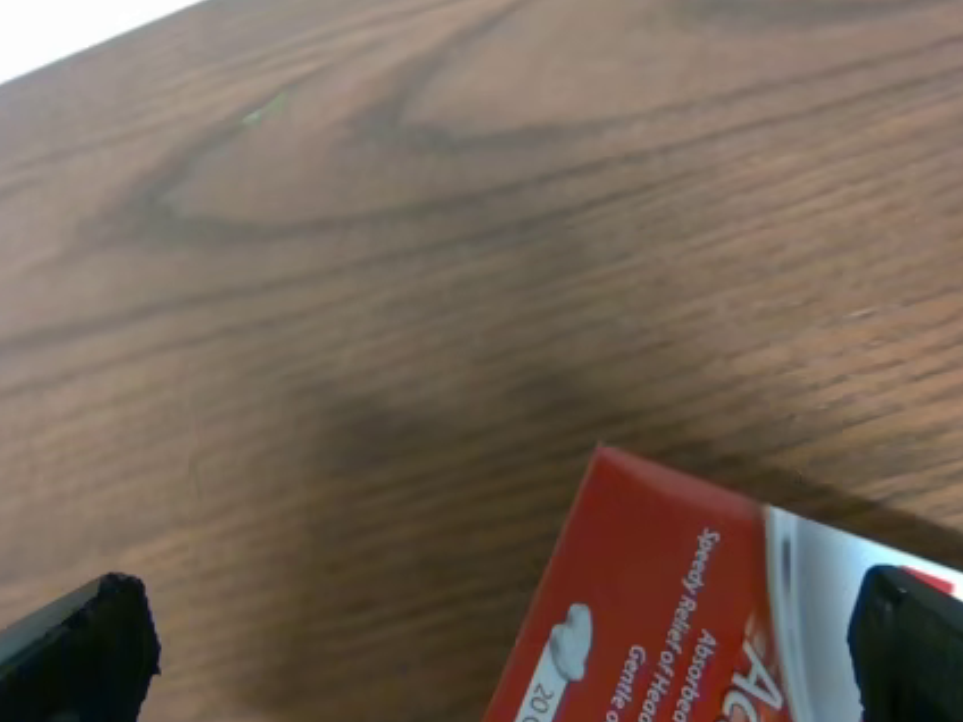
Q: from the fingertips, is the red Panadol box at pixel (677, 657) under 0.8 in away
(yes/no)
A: No.
